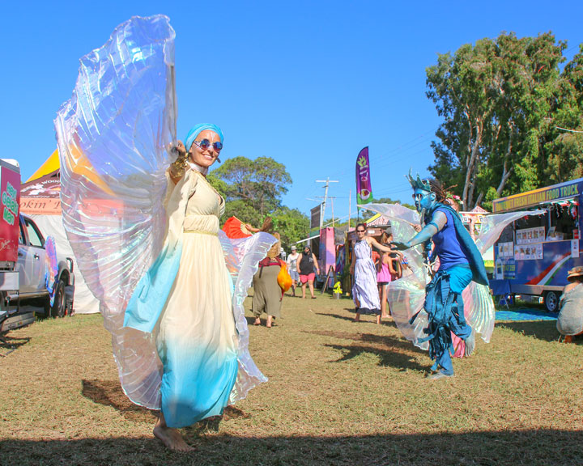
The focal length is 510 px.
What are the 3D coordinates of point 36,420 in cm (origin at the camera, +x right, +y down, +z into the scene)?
(-191, 140, 380)

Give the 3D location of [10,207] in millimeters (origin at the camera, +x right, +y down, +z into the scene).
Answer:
(-4113, -374, 7469)

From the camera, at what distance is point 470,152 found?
3180cm

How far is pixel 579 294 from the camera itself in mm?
7383

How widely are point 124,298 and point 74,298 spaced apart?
936 centimetres

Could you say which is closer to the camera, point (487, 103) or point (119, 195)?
point (119, 195)

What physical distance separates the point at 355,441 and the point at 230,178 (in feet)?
177

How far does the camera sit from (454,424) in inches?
149

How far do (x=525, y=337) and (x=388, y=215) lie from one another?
134 inches

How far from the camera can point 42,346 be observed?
23.5 feet

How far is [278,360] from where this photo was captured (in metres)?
6.28

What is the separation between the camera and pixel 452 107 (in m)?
32.6

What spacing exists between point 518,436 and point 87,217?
3.27 meters

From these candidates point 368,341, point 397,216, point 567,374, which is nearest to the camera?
point 567,374

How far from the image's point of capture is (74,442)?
3.32 meters

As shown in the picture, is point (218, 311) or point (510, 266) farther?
point (510, 266)

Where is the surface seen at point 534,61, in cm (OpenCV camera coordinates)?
(1323, -936, 2770)

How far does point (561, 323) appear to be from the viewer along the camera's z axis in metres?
7.50

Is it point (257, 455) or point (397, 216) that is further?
point (397, 216)

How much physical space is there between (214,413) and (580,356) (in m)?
5.27

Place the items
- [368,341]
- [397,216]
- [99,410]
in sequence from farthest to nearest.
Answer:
1. [368,341]
2. [397,216]
3. [99,410]

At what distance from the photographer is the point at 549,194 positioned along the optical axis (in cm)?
1210

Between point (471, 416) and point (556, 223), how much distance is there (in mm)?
9512
